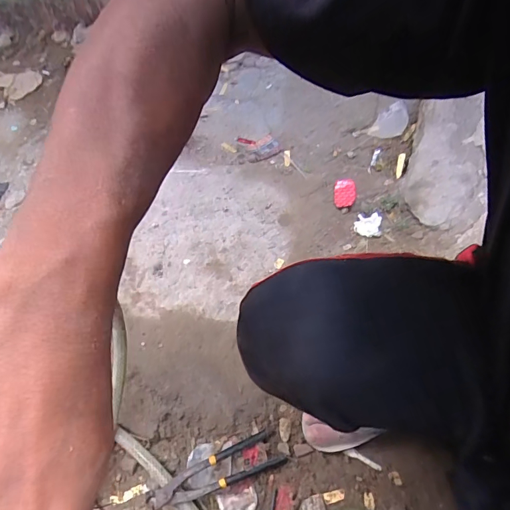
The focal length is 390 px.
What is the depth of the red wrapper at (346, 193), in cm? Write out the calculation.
Opposite edges: (345, 179), (345, 208)
True span ≈ 7.0 cm
Span in the image = 208 − 179 = 29 px
Depth = focal length × true span / span in the image = 390 × 7.0 / 29 = 94.1 cm
